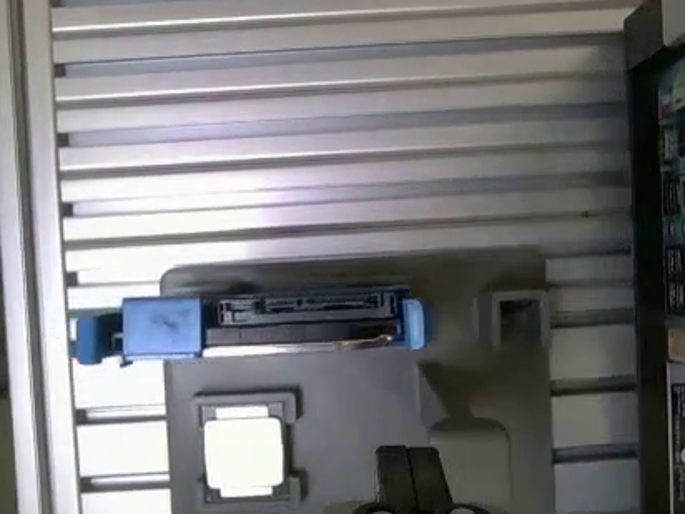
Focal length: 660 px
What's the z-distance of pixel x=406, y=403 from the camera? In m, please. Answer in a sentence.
Seen from the camera, pixel x=406, y=403 lies at a depth of 0.366 m.
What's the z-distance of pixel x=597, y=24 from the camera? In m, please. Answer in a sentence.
Seen from the camera, pixel x=597, y=24 lies at a depth of 0.366 m.
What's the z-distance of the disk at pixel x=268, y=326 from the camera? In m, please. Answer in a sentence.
Seen from the camera, the disk at pixel x=268, y=326 lies at a depth of 0.219 m.
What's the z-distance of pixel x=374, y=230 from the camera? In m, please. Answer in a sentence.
Seen from the camera, pixel x=374, y=230 lies at a depth of 0.371 m.
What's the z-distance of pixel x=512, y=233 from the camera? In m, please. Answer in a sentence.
Seen from the camera, pixel x=512, y=233 lies at a depth of 0.369 m.
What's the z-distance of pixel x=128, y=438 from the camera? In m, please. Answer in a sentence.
Seen from the camera, pixel x=128, y=438 lies at a depth of 0.373 m.
